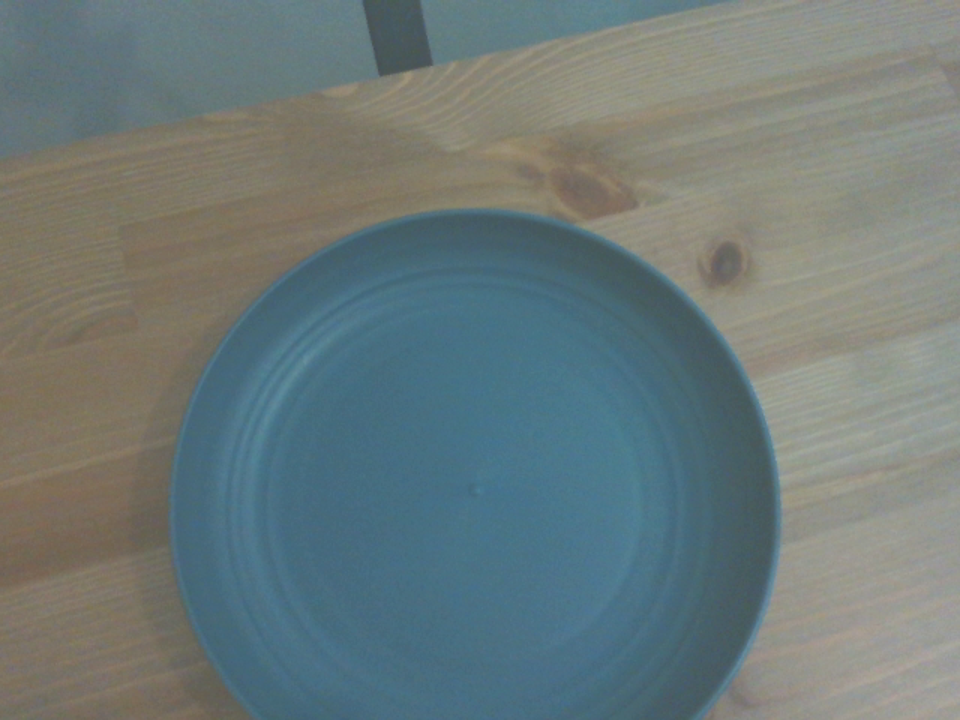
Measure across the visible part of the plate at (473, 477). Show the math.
Real span ≈ 19.9 cm
Edge pixels: (173, 465), (776, 465)
Span in pixels = 776 - 173 = 603 px
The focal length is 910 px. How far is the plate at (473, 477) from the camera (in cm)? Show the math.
Depth = focal length · real span / span in pixels = 910 · 19.9 / 603 = 30.0 cm
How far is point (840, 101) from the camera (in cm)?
38.9
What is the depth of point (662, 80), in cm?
38.9
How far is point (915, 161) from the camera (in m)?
0.380
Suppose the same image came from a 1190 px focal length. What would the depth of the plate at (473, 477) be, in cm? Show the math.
Depth = focal length · real span / span in pixels = 1190 · 19.9 / 603 = 39.3 cm
